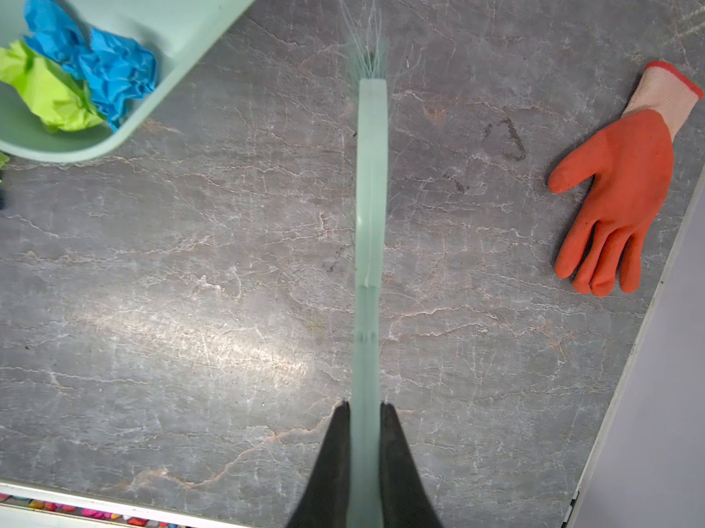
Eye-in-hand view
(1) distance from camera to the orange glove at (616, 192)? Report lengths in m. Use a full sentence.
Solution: The camera is separated from the orange glove at (616, 192) by 0.276 m.
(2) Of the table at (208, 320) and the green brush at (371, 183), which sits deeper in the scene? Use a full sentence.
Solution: Measured from the camera, the farther of the table at (208, 320) and the green brush at (371, 183) is the table.
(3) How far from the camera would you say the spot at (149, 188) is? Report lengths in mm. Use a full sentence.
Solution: From the lens, the spot at (149, 188) is about 244 mm away.
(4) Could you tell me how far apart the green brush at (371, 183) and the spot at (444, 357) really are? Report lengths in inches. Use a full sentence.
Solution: The segment joining the green brush at (371, 183) and the spot at (444, 357) has a length of 9.9 in.
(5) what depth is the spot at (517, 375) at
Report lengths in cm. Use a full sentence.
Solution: Looking through the camera, the spot at (517, 375) is about 31.2 cm away.
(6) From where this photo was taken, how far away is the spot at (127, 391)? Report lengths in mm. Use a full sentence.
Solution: Along the camera's viewing axis, the spot at (127, 391) is 263 mm out.
